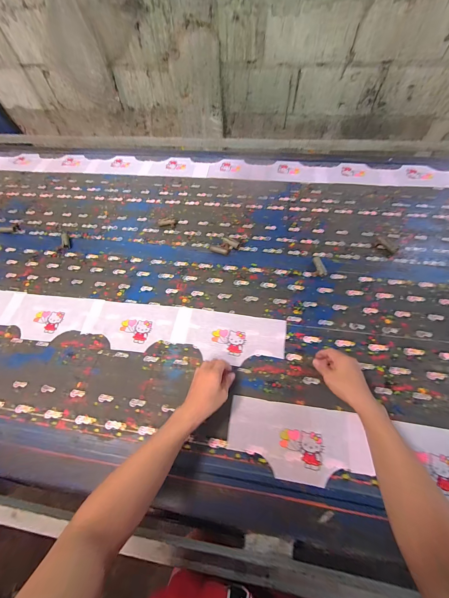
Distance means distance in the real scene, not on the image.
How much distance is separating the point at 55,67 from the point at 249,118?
114.1 cm

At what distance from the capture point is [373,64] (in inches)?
45.03

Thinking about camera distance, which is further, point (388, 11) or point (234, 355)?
point (388, 11)

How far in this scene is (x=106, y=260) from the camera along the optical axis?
787 mm

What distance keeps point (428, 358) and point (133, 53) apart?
1847 millimetres

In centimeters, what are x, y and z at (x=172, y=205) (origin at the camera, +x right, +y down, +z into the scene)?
(-19.1, -34.6, 90.7)

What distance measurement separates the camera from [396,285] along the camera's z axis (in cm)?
66.1

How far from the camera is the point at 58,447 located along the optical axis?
52.5cm

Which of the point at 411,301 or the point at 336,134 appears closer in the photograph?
the point at 411,301

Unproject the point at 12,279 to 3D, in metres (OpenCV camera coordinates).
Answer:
(-0.670, -0.060, 0.777)

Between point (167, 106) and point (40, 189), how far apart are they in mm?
894

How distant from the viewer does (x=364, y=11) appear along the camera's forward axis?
1.01 meters

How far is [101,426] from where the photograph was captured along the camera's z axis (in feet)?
1.76

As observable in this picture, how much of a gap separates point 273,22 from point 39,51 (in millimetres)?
1276

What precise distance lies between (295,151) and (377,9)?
25.12 inches

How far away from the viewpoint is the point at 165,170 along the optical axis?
1.04m

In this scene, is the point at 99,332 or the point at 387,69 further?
the point at 387,69

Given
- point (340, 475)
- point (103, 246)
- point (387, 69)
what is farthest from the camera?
point (387, 69)

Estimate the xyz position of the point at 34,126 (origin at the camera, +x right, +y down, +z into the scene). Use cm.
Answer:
(-130.6, -119.1, 169.0)

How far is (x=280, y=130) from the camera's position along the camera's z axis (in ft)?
4.67

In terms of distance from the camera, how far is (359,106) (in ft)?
4.19

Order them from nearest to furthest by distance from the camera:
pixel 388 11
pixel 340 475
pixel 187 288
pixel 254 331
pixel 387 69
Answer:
pixel 340 475
pixel 254 331
pixel 187 288
pixel 388 11
pixel 387 69

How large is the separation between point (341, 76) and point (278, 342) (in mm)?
1407
